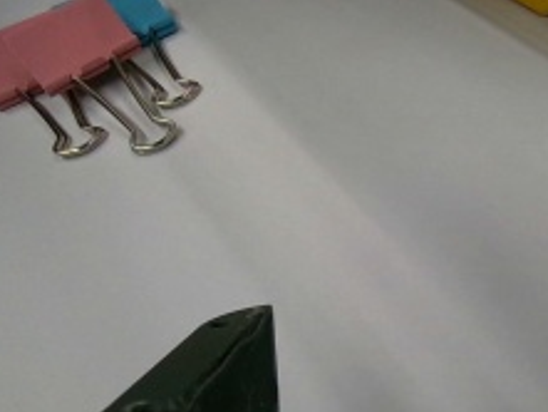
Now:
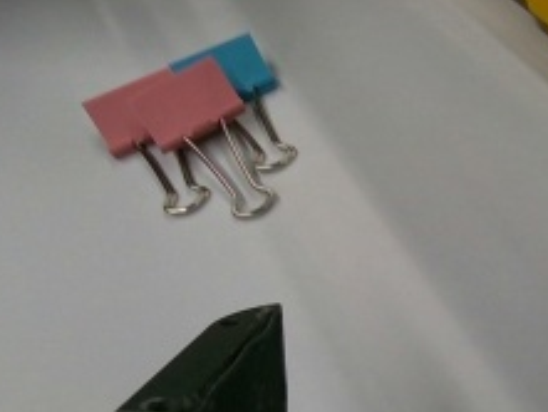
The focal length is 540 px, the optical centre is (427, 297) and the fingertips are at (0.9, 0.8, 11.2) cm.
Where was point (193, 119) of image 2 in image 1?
[80, 57]
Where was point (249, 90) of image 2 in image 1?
[145, 32]
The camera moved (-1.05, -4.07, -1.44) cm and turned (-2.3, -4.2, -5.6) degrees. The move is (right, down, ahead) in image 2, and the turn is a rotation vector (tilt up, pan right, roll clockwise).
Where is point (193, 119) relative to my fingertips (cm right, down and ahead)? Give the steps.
Match in image 1: (80, 57)
Lens distortion: small
With the camera's turn undone = (80, 57) rotated by (2.3, 4.2, 5.6) degrees = (152, 11)
Shift in y = 11 - 119 = -108 px
Pixels from centre = 11 - 297 = -286 px
Depth = (focal length × move down - pixels from centre × move ahead) / shift = (540 × (-4.07) - (-286) × (-1.44)) / (-108) = (-2197.8 - 411.84) / (-108) = -2609.64 / (-108) = 24.2 cm
Right of the camera = (x - centre x) × depth / focal length = (193 - 427) × 24.2 / 540 = -10.5 cm
Down from the camera = (y - centre y) × depth / focal length = (119 - 297) × 24.2 / 540 = -8.0 cm
From the fingertips = (right, down, depth) - fingertips = (-10.5, -8.0, 24.2) - (0.9, 0.8, 11.2) = (-11.4, -8.8, 13.0) cm
Between the fingers? no
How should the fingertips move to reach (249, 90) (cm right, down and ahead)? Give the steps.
Match in image 1: (145, 32)
Lens distortion: small
With the camera's turn undone = (145, 32) rotated by (2.3, 4.2, 5.6) degrees = (216, -10)
Shift in y = -10 - 90 = -100 px
Pixels from centre = -10 - 297 = -307 px
Depth = (focal length × move down - pixels from centre × move ahead) / shift = (540 × (-4.07) - (-307) × (-1.44)) / (-100) = (-2197.8 - 442.08) / (-100) = -2639.88 / (-100) = 26.4 cm
Right of the camera = (x - centre x) × depth / focal length = (249 - 427) × 26.4 / 540 = -8.7 cm
Down from the camera = (y - centre y) × depth / focal length = (90 - 297) × 26.4 / 540 = -10.1 cm
From the fingertips = (right, down, depth) - fingertips = (-8.7, -10.1, 26.4) - (0.9, 0.8, 11.2) = (-9.6, -10.9, 15.2) cm
Between the fingers? no
